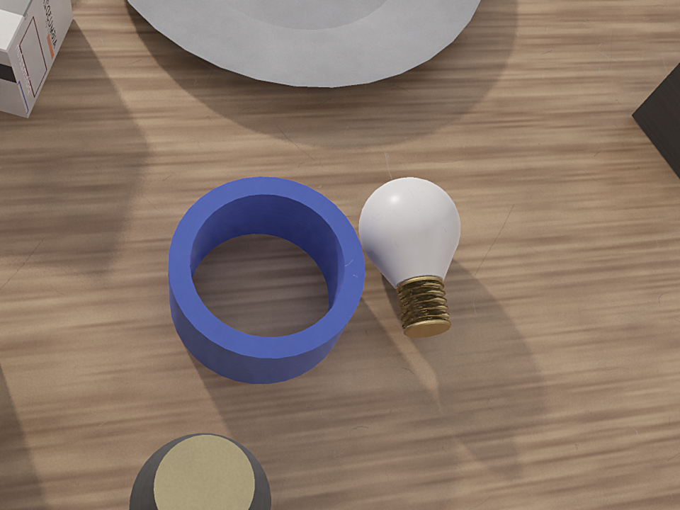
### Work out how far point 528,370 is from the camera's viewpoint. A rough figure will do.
18 inches

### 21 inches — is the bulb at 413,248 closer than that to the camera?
yep

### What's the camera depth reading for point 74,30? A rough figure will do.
19 inches

